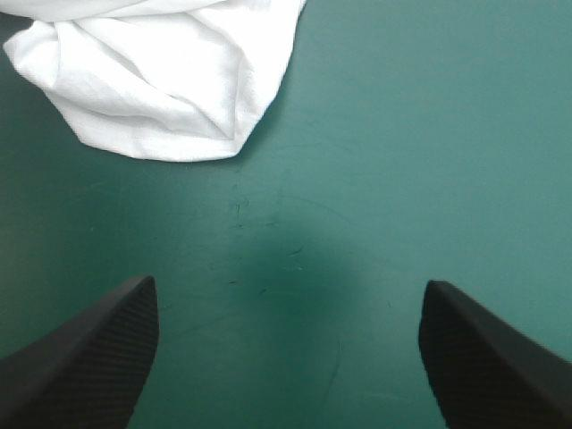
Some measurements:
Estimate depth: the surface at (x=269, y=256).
It's roughly 27 centimeters from the lens.

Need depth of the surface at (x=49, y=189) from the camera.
It's roughly 27 centimeters from the lens.

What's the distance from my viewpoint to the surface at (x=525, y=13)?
Its depth is about 28 centimeters.

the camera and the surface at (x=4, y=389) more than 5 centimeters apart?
yes

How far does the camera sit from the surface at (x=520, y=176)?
The surface at (x=520, y=176) sits about 27 centimeters away.

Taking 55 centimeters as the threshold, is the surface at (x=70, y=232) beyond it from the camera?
no

